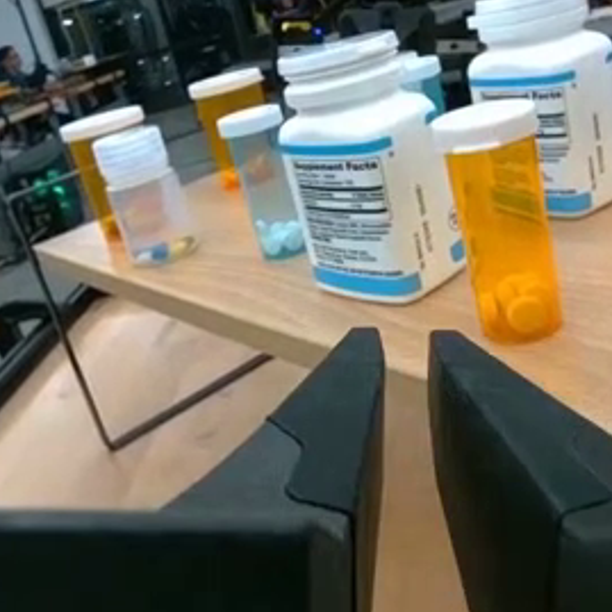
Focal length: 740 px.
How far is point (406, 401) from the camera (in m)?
0.211
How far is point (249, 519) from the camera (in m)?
0.036
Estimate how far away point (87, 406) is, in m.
0.567
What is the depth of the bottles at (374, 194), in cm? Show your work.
Actual size: about 8.6 cm
Edge pixels: (339, 41), (399, 302)
Apparent size = sqrt((399 - 339)^2 + (302 - 41)^2) = 268 px
Distance = focal length * actual size / apparent size = 740 * 8.6 / 268 = 23.7 cm
